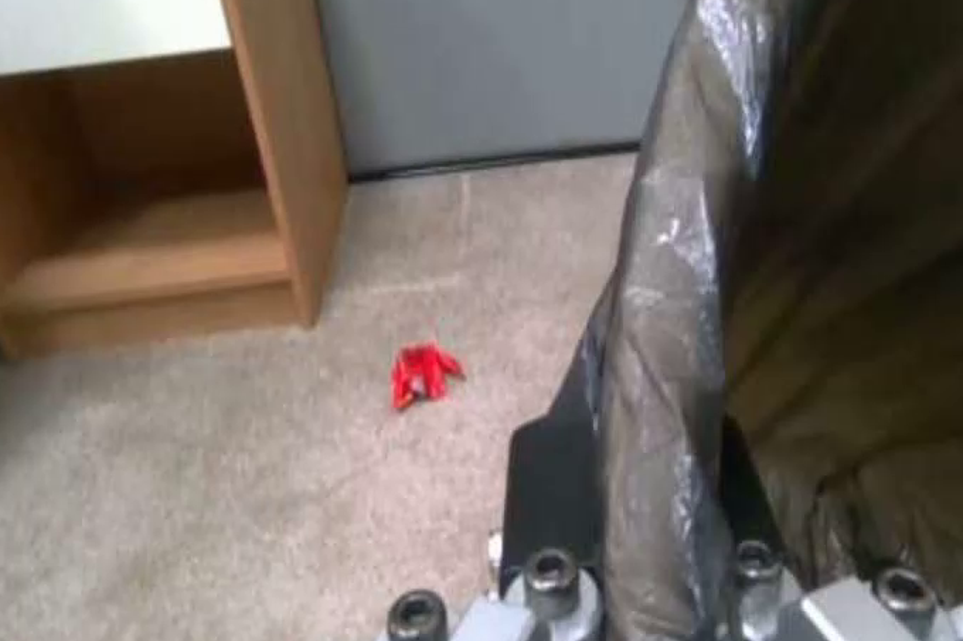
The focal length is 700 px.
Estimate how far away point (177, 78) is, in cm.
108.7
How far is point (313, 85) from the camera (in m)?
1.01
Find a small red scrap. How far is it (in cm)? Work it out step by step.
Pixel: (421, 371)
Edge pixels: (392, 381), (457, 361)
Size in the image = √((457 − 392)² + (381 − 361)²) = 68 px
True size ≈ 8.0 cm
Distance from the camera = focal length × true size ÷ size in the image = 700 × 8.0 ÷ 68 = 82.4 cm
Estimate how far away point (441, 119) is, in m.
1.17
